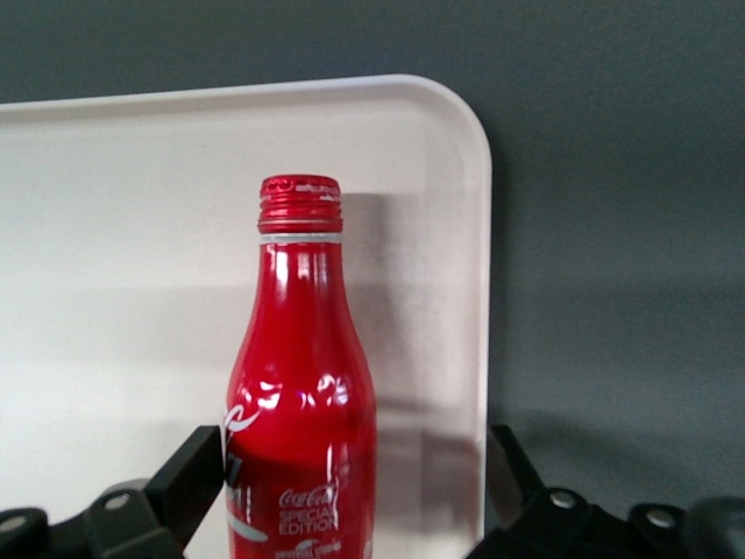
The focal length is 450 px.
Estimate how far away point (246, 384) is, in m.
0.138
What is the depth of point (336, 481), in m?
0.137
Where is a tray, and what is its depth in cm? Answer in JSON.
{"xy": [130, 192], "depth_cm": 20.2}
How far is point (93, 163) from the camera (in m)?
0.205
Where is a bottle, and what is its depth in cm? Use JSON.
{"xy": [300, 436], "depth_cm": 13.2}
